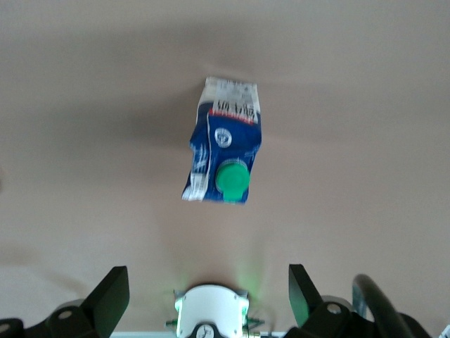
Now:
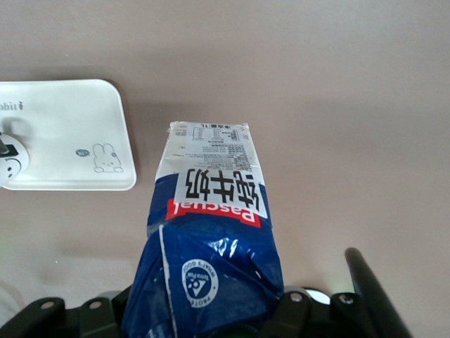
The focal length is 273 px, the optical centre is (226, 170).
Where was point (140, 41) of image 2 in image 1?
out of view
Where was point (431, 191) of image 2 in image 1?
[306, 182]
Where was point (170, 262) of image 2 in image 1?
moved
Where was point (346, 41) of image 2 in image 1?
[159, 24]
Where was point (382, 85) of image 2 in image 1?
[217, 71]
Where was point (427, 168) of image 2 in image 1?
[295, 158]
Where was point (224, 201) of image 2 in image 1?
moved
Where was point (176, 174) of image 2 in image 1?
moved
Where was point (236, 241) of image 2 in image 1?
moved
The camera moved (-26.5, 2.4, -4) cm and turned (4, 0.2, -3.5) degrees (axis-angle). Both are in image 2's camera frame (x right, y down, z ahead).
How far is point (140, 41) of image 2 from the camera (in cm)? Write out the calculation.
Match in image 1: out of view, so can't triangulate
Depth by eye ≈ 43.3 cm
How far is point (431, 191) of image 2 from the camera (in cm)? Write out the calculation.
Match in image 1: (306, 182)
Lens distortion: small
Without the rotation = (306, 182) rotated by (-4, -0.2, 3.5) degrees = (304, 206)
Parallax in x = 304 - 431 = -127 px
Pixels from centre = 304 - 226 = 78 px
Depth = (focal length · move right - pixels from centre · move ahead) / parallax = (273 · (-26.5) - 78 · (-4)) / (-127) = (-7234.5 - (-312)) / (-127) = -6922.5 / (-127) = 54.5 cm
